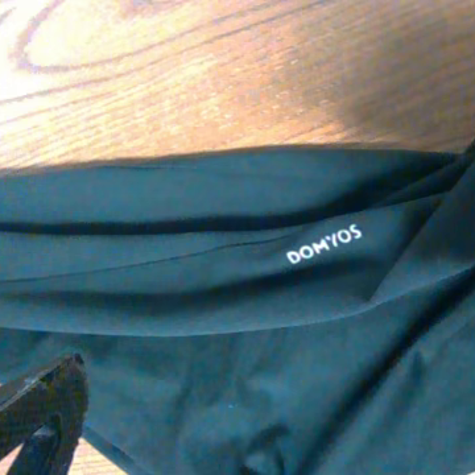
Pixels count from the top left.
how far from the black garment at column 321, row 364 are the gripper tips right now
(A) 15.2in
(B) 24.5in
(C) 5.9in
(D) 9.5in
(C) 5.9in
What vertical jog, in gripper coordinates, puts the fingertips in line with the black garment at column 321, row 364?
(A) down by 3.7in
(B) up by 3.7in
(A) down by 3.7in
